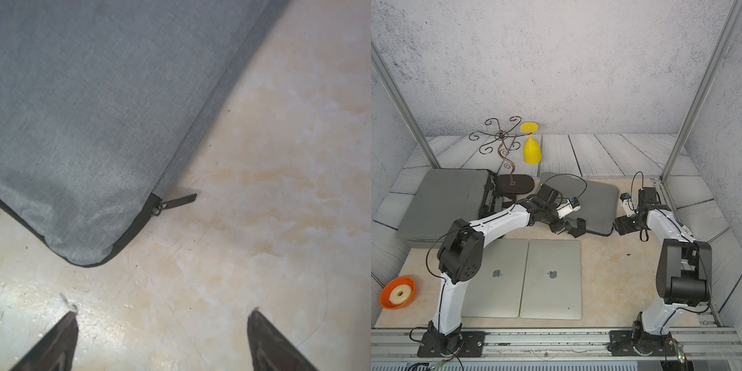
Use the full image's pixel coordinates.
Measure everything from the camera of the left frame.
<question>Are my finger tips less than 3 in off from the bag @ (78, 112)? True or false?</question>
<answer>False</answer>
